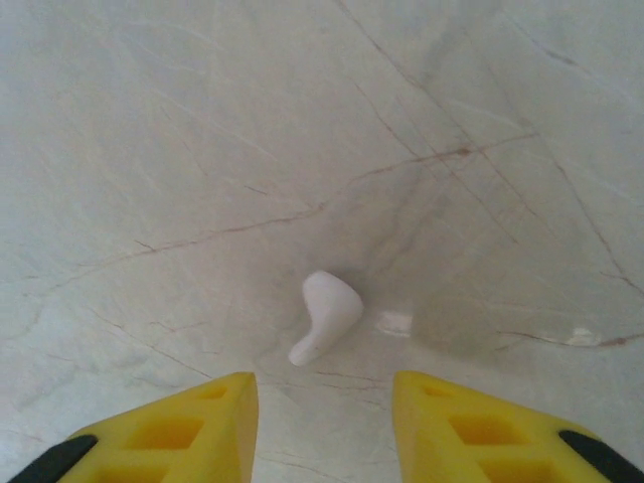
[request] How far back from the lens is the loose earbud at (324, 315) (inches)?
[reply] It's about 4.2 inches away.
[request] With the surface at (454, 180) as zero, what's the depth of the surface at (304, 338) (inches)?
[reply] About 1.2 inches.
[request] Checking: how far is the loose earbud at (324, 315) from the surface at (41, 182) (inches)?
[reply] Around 4.2 inches, point to point.
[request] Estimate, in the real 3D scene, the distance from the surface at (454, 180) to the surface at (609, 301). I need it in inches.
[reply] approx 1.7 inches
